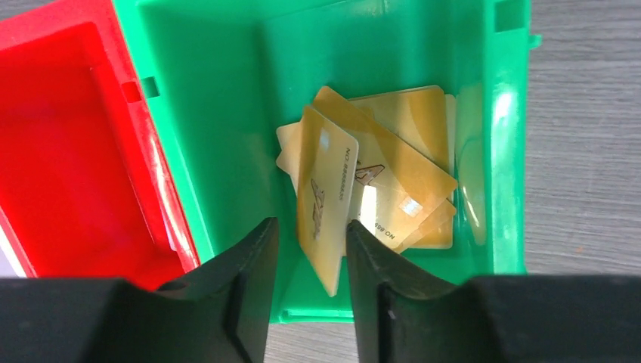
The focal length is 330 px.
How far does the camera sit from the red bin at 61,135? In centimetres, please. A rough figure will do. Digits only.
20

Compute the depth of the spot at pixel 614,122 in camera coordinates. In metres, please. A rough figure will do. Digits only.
0.14

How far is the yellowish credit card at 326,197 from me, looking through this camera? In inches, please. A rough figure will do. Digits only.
7

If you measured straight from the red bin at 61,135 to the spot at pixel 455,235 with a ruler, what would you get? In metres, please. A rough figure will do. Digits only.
0.24

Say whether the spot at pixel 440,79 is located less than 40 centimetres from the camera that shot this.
Yep.

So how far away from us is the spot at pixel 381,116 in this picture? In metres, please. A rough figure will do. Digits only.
0.17

